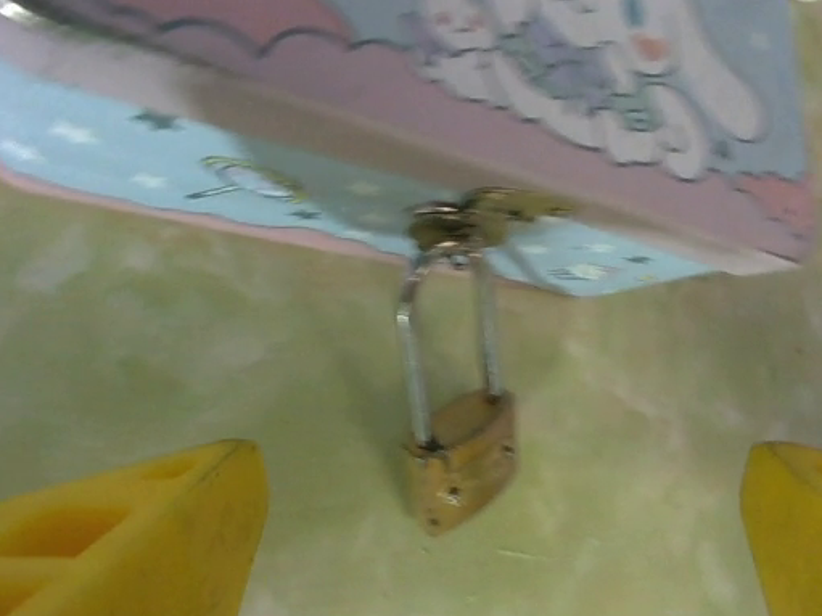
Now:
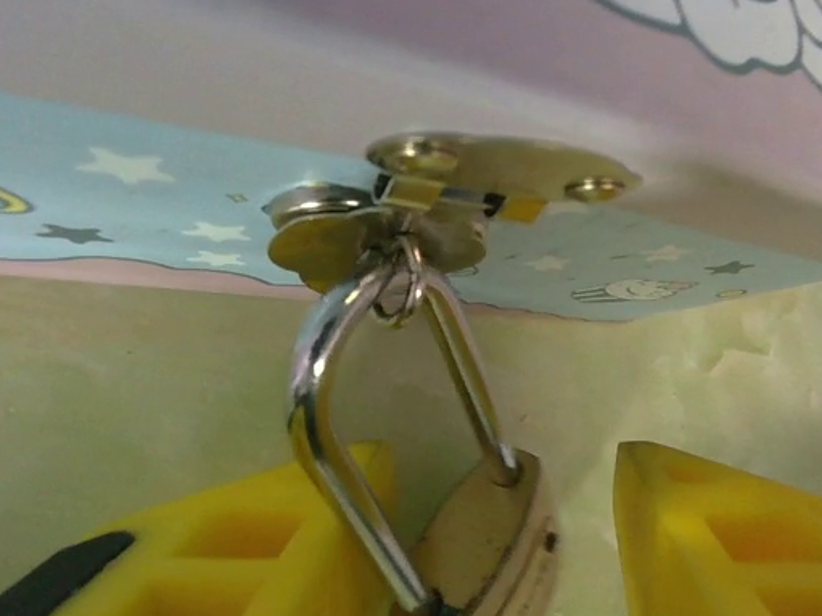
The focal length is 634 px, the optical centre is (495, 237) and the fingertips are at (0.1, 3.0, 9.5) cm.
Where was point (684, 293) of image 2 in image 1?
[615, 275]
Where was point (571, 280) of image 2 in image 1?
[549, 261]
